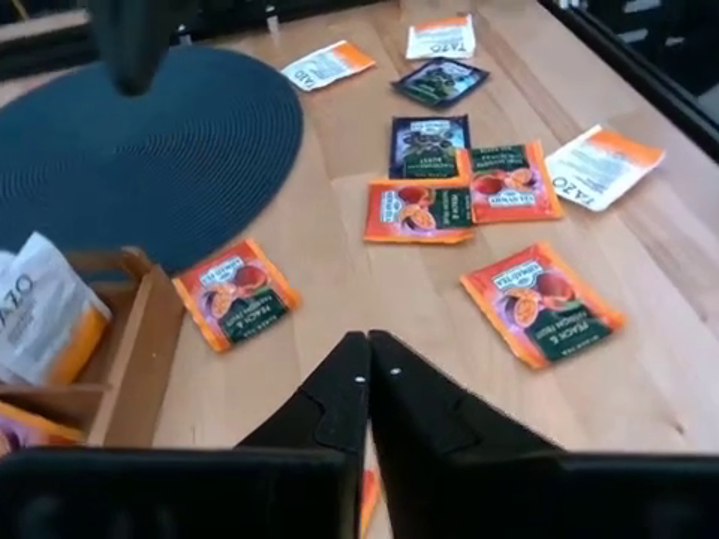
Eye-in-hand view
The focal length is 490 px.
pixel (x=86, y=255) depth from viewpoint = 28 cm
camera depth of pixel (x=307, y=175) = 40 cm
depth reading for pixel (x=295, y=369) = 29 cm
